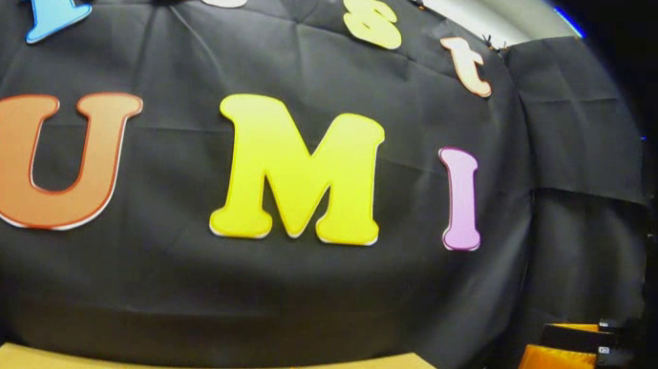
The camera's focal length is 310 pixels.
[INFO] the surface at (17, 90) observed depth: 34.8 cm
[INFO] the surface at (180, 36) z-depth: 51.5 cm
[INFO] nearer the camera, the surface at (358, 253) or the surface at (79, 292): The surface at (79, 292)
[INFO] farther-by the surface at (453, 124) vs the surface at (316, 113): 19.6 cm
